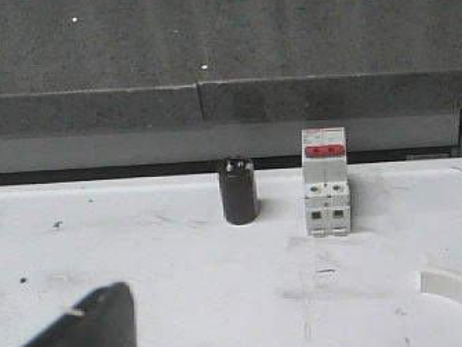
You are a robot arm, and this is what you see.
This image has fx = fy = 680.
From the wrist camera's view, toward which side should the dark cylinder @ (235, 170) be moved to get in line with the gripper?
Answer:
right
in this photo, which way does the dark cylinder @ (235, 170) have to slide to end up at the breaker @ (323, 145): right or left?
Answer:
right
